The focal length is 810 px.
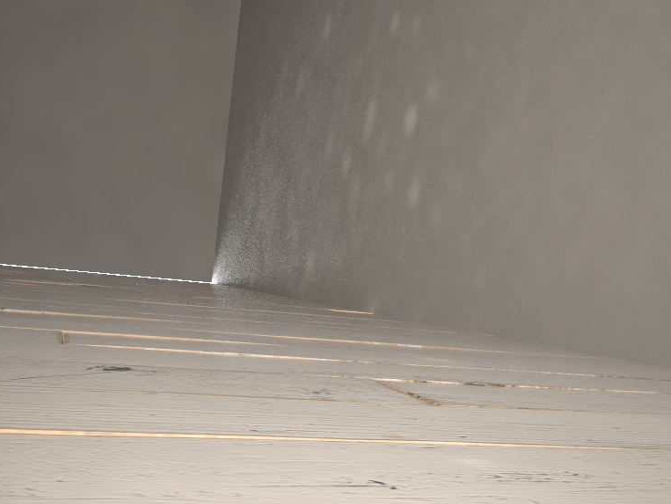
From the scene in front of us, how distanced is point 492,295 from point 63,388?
5.01 ft

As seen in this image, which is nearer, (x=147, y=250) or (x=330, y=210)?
(x=330, y=210)

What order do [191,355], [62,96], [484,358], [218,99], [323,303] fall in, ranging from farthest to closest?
[218,99]
[62,96]
[323,303]
[484,358]
[191,355]

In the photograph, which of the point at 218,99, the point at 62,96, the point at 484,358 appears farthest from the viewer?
the point at 218,99

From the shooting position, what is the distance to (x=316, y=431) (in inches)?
20.8

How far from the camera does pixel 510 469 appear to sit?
0.47m

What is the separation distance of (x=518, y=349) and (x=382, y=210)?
1248mm

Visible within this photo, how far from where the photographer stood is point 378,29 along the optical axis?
2954 millimetres

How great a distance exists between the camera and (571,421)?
690 millimetres

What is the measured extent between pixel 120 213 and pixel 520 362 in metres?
4.51

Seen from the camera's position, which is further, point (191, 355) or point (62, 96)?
point (62, 96)

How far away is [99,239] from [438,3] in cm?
349

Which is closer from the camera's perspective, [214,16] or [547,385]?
[547,385]

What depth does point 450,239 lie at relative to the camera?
225 cm

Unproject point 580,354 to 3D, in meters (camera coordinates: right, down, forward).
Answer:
(0.47, 0.20, 1.56)

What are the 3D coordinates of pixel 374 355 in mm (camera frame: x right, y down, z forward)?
(54, 142, 1116)

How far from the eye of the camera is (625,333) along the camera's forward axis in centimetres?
153

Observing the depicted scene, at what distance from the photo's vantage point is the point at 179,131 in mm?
5504

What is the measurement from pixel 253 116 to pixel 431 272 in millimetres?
2758

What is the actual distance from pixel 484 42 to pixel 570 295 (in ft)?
2.66

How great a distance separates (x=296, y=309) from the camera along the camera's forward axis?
247 centimetres

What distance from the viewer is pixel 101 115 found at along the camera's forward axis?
5337 mm

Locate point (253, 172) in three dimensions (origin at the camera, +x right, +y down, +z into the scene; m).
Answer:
(-0.48, -0.47, 4.68)
